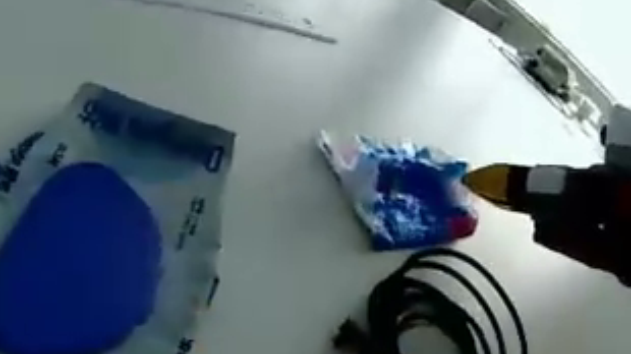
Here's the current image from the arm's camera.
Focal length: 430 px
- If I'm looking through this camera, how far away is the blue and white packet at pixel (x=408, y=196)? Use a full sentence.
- The distance between the lens and the blue and white packet at pixel (x=408, y=196) is 32 cm.
